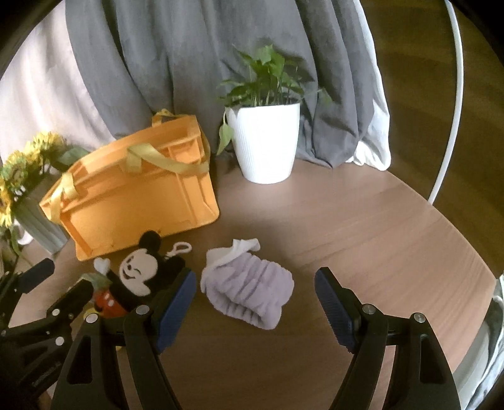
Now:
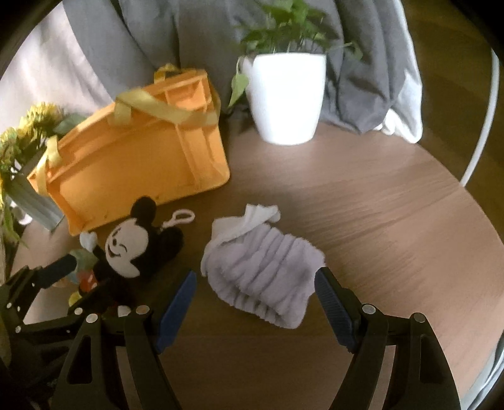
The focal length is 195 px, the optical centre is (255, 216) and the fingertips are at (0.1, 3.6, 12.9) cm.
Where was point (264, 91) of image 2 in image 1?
[246, 138]
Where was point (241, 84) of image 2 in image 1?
[228, 135]
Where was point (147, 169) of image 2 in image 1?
[151, 207]
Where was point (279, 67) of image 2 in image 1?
[260, 118]
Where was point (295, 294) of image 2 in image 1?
[271, 302]
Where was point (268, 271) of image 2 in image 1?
[250, 285]
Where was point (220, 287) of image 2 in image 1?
[216, 298]
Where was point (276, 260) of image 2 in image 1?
[255, 277]
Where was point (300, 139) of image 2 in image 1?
[279, 178]
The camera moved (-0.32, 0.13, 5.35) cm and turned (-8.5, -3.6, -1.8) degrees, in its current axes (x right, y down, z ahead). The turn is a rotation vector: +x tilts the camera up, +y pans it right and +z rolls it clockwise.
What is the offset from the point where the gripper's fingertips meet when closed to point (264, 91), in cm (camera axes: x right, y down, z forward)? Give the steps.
Match in image 1: (246, 138)
Lens distortion: too large to triangulate
Depth by eye ~ 23.3 cm
Right of the camera ~ 1.3 cm
Down from the camera ~ -17.7 cm
Offset = (right, down, depth) - fingertips = (1.3, -17.7, 23.3) - (0.1, 3.6, 12.9) = (1.2, -21.3, 10.4) cm
If I closed now, would that point be between the fingertips? no
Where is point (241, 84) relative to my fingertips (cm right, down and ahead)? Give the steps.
Match in image 1: (228, 135)
Lens distortion: too large to triangulate
Depth by eye ~ 20.9 cm
Right of the camera ~ -1.7 cm
Down from the camera ~ -17.0 cm
Offset = (right, down, depth) - fingertips = (-1.7, -17.0, 20.9) - (0.1, 3.6, 12.9) = (-1.8, -20.6, 8.0) cm
If I closed now, would that point be between the fingertips? no
